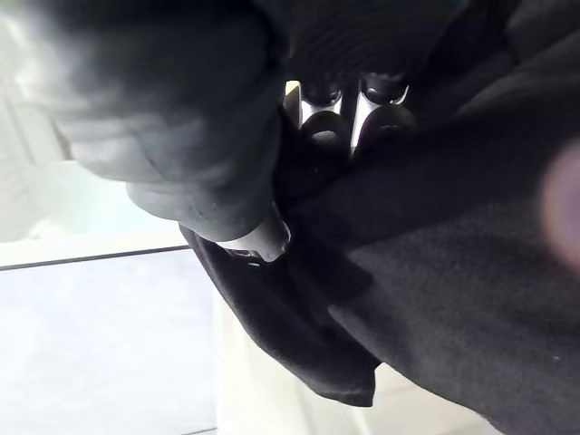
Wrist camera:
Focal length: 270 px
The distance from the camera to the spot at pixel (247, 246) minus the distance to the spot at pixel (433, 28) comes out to 23 mm.
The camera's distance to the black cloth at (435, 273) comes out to 80 mm.
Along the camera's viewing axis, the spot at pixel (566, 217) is 67 mm out.
